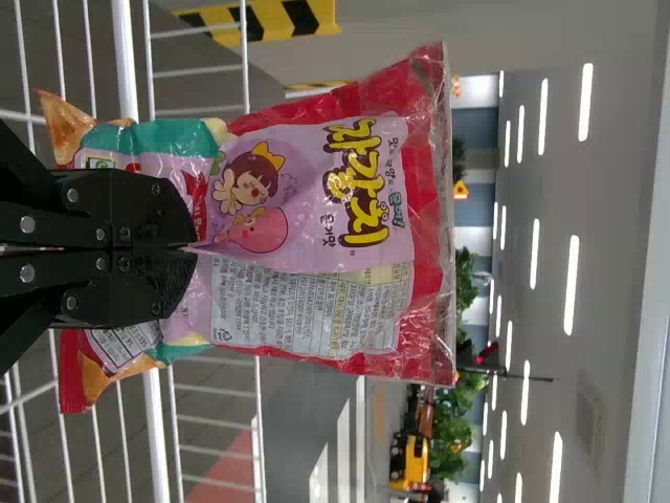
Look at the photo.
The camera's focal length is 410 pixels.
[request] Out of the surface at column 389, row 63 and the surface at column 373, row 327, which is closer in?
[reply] the surface at column 373, row 327
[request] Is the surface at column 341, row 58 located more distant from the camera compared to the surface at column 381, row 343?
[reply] yes
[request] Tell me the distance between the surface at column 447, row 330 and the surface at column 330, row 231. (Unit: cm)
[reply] 8.9 centimeters
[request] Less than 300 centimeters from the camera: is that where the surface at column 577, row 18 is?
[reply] yes
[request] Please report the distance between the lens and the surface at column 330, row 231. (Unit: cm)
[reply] 18.6 centimeters
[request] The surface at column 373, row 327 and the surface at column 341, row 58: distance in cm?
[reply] 158.6 centimeters
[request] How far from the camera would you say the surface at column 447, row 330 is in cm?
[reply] 22.1 centimeters
